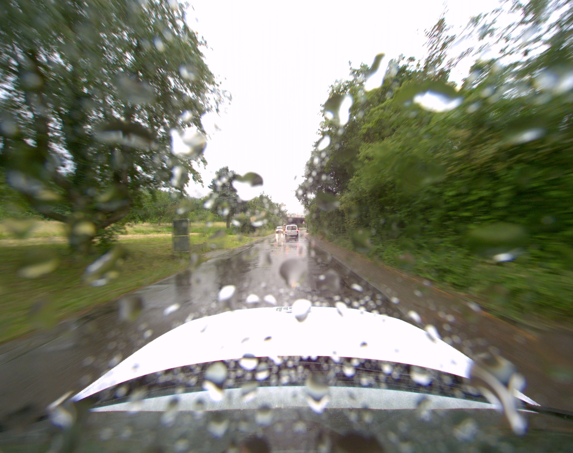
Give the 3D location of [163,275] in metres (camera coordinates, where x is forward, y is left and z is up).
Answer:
(7.57, 4.49, -1.74)

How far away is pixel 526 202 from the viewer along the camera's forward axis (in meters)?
3.65

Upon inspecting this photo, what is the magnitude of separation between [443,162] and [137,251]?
39.2 feet

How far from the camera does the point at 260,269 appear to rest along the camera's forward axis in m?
7.93

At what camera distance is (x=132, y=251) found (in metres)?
9.64

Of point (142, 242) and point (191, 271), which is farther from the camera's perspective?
point (142, 242)

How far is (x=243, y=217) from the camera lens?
37.4 metres

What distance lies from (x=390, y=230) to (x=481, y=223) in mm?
4249

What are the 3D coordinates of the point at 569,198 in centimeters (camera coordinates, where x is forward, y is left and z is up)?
(322, -418, 39)

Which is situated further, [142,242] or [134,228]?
[142,242]

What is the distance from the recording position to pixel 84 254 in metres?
7.47

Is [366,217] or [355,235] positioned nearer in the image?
[366,217]

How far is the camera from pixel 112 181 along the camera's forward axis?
10036 millimetres

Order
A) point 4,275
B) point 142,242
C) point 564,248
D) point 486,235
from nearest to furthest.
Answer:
1. point 564,248
2. point 486,235
3. point 4,275
4. point 142,242

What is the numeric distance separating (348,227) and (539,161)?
11.0m

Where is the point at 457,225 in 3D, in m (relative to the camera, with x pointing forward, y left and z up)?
(4.90, -3.82, 0.00)

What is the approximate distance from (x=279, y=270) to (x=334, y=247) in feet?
23.3

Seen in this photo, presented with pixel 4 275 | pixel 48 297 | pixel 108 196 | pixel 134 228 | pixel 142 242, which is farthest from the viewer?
pixel 142 242

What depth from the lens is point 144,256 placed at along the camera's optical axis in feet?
31.2

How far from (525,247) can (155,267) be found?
423 inches

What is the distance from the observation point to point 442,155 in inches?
195

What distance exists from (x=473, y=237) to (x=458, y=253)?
67 centimetres

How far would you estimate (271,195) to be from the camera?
77.6 meters
